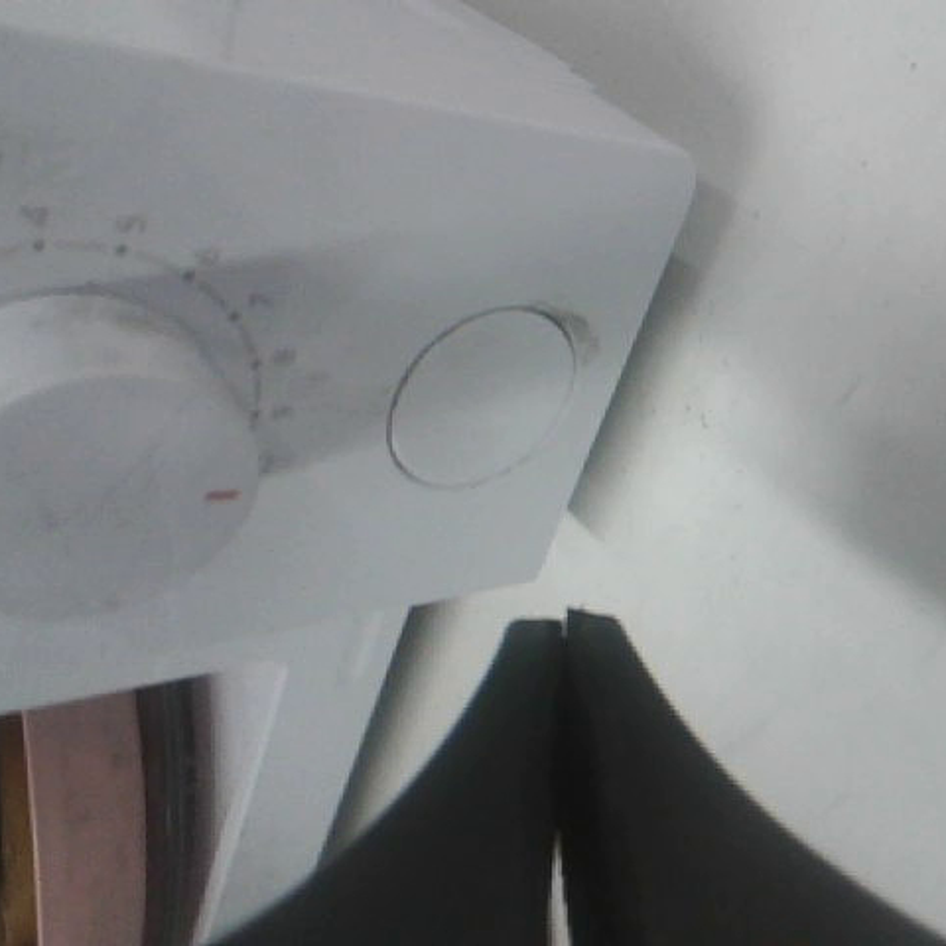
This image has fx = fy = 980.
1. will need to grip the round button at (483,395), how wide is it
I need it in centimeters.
I'd say 3.5 centimeters.
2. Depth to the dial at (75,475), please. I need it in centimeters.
The depth is 11.2 centimeters.
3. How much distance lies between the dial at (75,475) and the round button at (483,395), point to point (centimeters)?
Just about 6.7 centimeters.
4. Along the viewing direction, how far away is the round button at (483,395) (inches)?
The depth is 6.4 inches.
